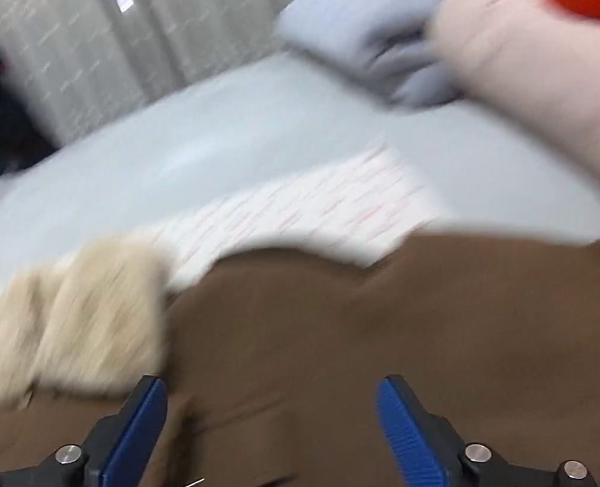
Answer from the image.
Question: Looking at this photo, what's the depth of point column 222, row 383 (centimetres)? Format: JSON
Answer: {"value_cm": 19.9}

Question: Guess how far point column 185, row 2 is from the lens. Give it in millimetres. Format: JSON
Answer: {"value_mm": 1519}

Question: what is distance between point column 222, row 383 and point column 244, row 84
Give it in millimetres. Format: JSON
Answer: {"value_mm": 818}

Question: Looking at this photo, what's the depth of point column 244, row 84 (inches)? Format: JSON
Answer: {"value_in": 33.5}

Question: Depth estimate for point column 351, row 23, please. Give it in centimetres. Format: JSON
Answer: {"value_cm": 54.4}

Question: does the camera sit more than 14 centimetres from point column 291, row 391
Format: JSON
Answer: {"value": true}

